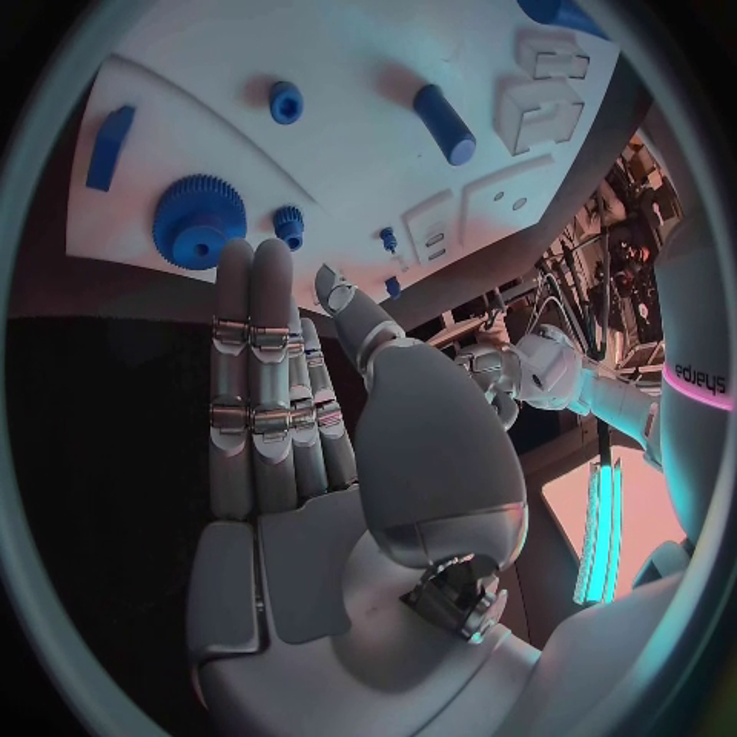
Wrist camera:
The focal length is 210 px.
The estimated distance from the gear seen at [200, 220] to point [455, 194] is 20.9 cm.
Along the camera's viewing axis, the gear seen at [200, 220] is 8.1 cm out.
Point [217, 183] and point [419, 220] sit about 17.1 cm from each other.
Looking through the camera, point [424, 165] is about 12.1 cm away.
